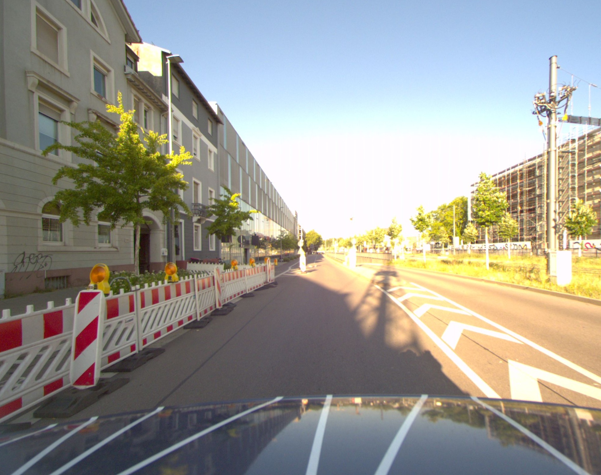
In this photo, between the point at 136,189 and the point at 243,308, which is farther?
the point at 136,189

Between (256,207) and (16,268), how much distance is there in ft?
126

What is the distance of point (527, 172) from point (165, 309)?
80.9 meters

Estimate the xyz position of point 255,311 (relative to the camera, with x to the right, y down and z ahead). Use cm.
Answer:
(-125, 219, 831)

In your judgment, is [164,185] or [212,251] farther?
[212,251]

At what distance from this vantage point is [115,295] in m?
9.62

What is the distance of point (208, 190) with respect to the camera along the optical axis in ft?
90.5

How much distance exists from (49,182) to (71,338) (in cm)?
1181

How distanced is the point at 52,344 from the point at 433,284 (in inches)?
504

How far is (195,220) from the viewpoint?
2420 cm

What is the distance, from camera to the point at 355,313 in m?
7.29

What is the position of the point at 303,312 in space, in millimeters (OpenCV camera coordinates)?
(133, 2110, 7815)

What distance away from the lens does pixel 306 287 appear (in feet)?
43.7

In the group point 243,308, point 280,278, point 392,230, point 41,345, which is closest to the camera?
point 41,345

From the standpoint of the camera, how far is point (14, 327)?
2.88 meters

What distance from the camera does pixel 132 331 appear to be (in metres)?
4.37

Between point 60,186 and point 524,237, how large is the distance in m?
74.8

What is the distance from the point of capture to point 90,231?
13.8 meters

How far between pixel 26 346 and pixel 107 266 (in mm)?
13532

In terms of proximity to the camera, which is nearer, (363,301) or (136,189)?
(363,301)

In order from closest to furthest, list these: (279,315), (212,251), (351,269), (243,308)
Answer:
1. (279,315)
2. (243,308)
3. (351,269)
4. (212,251)

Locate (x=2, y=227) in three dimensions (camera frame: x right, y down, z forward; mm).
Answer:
(-9612, -273, 10354)

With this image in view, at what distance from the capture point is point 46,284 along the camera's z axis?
11900 millimetres
